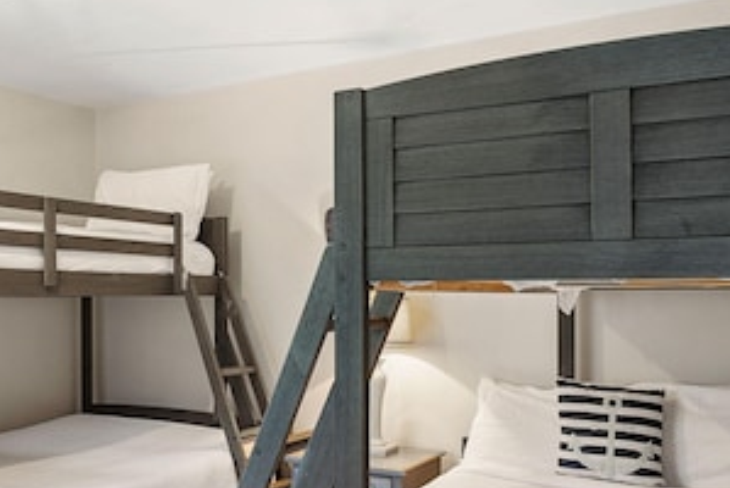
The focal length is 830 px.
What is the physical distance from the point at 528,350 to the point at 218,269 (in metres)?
1.67

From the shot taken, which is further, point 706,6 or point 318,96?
point 318,96

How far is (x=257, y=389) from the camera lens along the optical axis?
4.29 metres

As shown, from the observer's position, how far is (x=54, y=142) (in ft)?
15.2

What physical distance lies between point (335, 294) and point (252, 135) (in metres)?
2.85

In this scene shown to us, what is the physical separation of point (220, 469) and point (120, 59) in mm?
2016

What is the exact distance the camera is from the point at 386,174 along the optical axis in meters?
1.69

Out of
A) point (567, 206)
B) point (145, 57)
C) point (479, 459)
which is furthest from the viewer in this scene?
point (145, 57)

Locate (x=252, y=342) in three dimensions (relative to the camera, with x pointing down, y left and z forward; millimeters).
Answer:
(535, 610, 4382)

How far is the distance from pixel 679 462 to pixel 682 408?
0.67 ft

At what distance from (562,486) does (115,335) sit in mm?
2837

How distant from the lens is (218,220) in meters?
4.43

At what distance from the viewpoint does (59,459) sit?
3372mm

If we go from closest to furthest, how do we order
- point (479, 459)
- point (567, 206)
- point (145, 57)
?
point (567, 206) → point (479, 459) → point (145, 57)

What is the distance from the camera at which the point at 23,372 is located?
170 inches

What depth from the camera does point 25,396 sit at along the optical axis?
4.33 metres

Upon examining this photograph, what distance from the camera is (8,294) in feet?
9.87

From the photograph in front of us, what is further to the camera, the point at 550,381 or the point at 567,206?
the point at 550,381

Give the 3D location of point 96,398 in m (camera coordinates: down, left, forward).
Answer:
(0.94, 1.63, 4.78)

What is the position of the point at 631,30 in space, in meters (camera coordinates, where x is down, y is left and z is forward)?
(-0.86, -1.06, 3.64)

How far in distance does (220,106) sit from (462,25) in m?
1.45

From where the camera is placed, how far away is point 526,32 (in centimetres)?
384
